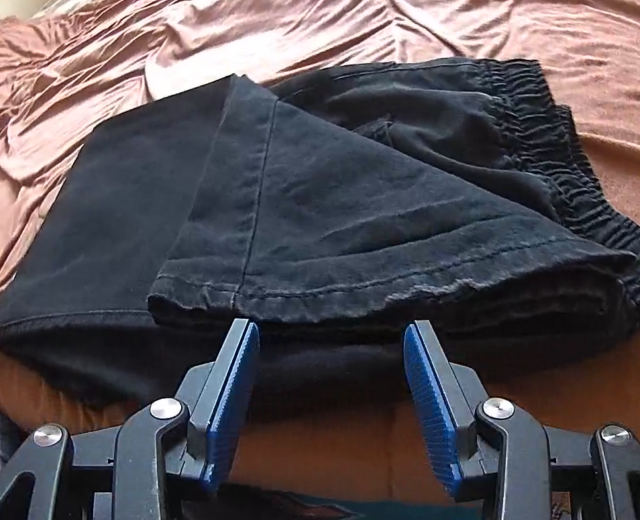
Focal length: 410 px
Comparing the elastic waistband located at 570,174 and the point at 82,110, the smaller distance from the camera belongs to the elastic waistband located at 570,174.
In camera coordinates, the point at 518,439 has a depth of 6.8 cm.
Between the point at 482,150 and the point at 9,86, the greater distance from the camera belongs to the point at 9,86.
